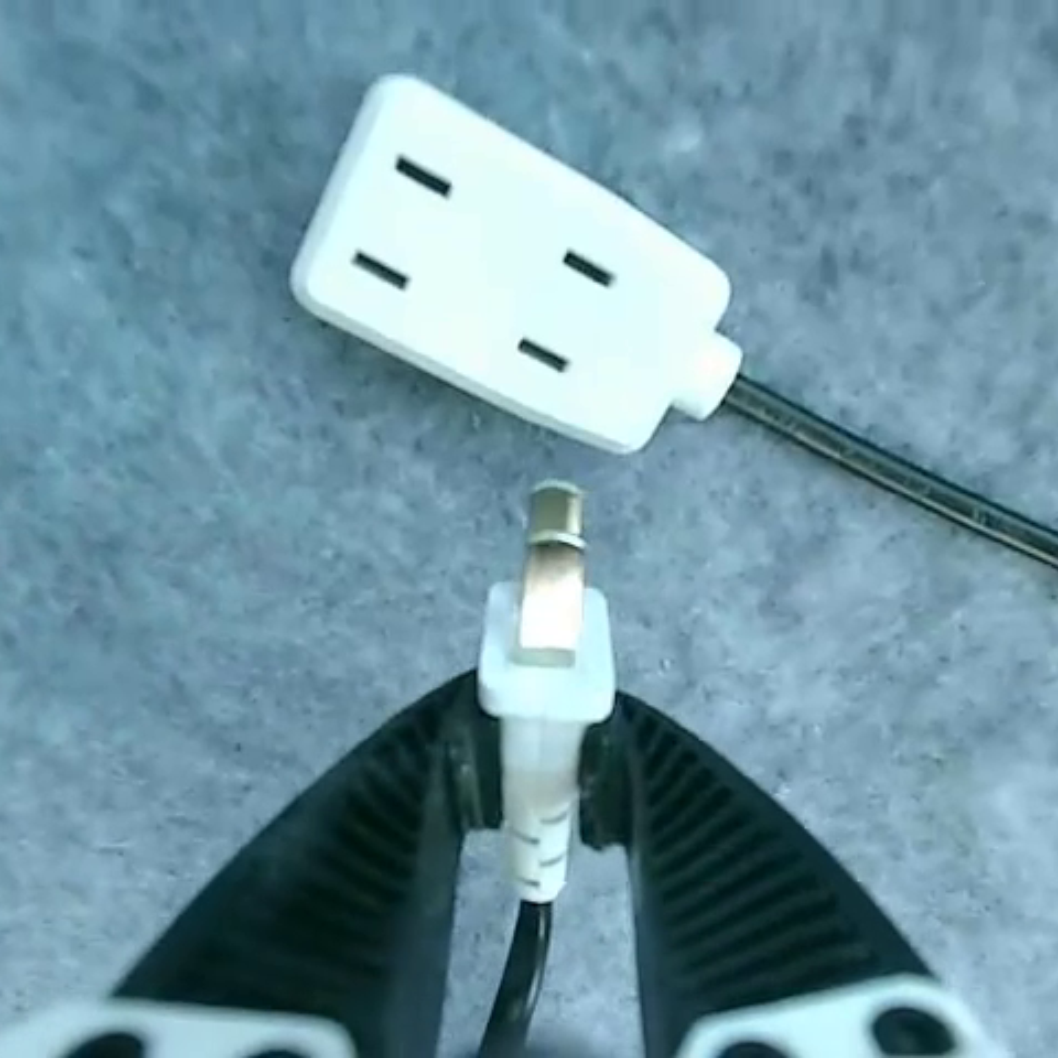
How far is the white two-prong plug at column 543, row 664 from where the picture was taken?
Options: 24.3 cm | 51.8 cm | 11.4 cm
=> 11.4 cm
Sanity check: how long is the white rectangular outlet block at column 508, row 267 really?
Options: 9.2 cm | 5.6 cm
=> 5.6 cm
Give me the width of the white rectangular outlet block at column 508, row 267, please.
Options: 2.9 cm | 1.4 cm
=> 2.9 cm
The grey carpeted worktop at column 109, row 664 vs the white rectangular outlet block at column 508, row 267, which is nearer the lens?
Options: the white rectangular outlet block | the grey carpeted worktop
=> the white rectangular outlet block
